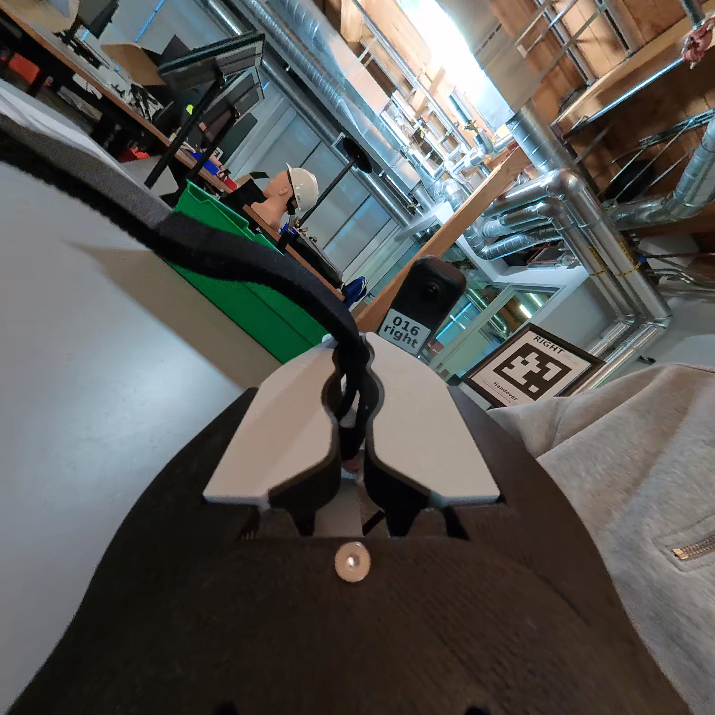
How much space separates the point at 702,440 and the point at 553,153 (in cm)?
295.9

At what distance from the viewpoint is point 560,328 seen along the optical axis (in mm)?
3022

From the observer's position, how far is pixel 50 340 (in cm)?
17.8

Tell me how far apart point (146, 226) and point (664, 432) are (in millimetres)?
436

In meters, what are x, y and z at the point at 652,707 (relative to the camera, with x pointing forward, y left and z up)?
(0.039, -0.038, -0.045)

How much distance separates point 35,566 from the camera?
0.104m

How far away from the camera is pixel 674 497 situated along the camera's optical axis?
24.8cm

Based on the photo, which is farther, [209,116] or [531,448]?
[209,116]

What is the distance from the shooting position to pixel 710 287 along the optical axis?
95.98 inches

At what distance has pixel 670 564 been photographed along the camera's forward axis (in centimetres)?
22.1

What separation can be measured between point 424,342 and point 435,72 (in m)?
4.372

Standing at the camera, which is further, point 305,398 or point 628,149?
point 628,149

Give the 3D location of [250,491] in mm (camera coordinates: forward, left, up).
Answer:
(65, 23, -29)

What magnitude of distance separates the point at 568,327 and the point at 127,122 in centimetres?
404.9

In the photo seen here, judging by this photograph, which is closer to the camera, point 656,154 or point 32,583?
point 32,583

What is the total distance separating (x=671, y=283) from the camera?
2789 mm

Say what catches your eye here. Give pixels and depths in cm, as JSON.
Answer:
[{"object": "grey worktop", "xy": [77, 387], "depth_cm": 16.7}, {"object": "green bin", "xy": [247, 298], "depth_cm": 40.6}, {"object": "black strap", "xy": [247, 259], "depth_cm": 8.9}]

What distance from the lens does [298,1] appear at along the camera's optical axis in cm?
360.6
